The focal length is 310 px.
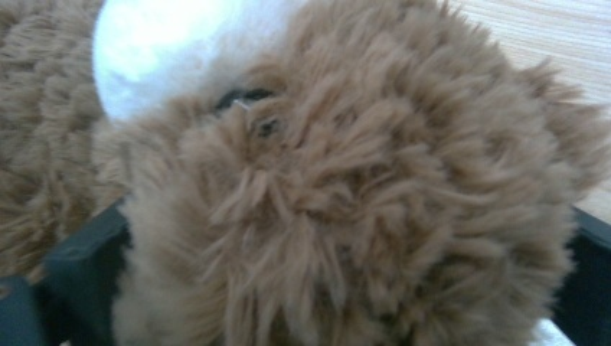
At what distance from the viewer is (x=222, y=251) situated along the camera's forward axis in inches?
2.42

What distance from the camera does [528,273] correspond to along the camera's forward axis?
0.06m

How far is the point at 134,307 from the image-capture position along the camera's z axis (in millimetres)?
62

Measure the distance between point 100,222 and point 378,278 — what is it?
0.06 meters

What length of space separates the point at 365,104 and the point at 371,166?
0.042 ft

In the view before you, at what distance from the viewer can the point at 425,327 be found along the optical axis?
58 millimetres

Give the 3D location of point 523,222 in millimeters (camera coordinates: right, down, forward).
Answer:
(43, 10, 61)

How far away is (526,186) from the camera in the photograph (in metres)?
0.06

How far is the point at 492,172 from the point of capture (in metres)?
0.06

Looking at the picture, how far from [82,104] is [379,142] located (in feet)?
0.40

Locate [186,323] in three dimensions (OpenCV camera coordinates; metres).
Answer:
(-0.022, 0.029, 0.059)

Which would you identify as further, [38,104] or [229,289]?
[38,104]

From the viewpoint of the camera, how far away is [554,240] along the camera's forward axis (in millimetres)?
61

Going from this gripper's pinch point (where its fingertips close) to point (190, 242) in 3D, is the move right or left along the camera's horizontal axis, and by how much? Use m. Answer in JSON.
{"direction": "left", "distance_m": 0.032}

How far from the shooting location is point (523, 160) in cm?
6.4

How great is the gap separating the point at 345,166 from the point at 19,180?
132 mm

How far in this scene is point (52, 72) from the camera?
0.13 metres

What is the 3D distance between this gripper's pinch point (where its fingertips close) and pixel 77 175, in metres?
0.10

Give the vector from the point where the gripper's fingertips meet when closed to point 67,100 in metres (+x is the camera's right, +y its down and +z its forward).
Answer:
(-0.104, -0.035, 0.012)

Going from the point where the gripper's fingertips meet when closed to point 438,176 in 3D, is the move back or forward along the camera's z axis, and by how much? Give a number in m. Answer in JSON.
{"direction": "back", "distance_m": 0.051}

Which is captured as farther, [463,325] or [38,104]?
[38,104]

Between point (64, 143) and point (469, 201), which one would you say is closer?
point (469, 201)

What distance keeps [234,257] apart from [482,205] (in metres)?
0.05

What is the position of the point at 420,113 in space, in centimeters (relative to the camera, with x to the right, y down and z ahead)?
(2.4, -1.2, 6.4)

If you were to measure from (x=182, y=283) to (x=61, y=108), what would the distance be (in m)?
0.11
